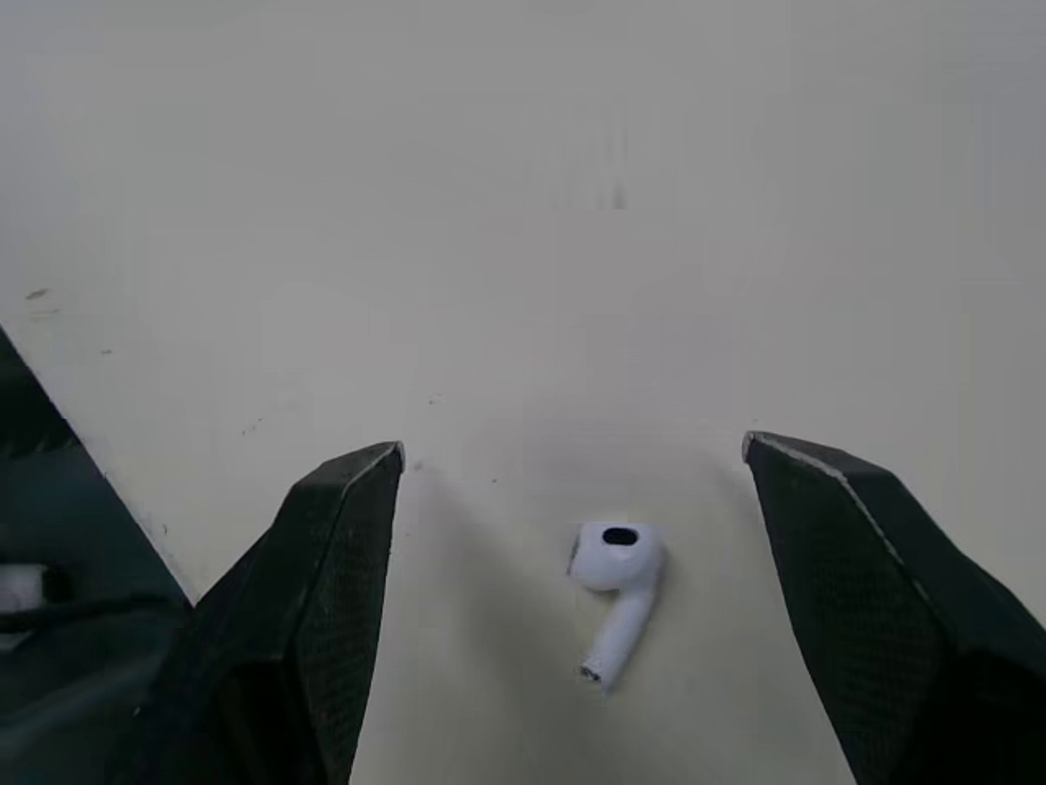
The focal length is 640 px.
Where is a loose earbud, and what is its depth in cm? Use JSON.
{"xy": [616, 578], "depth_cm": 11.8}
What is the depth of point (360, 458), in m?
0.092
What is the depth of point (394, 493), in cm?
10.1
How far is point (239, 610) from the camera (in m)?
0.060
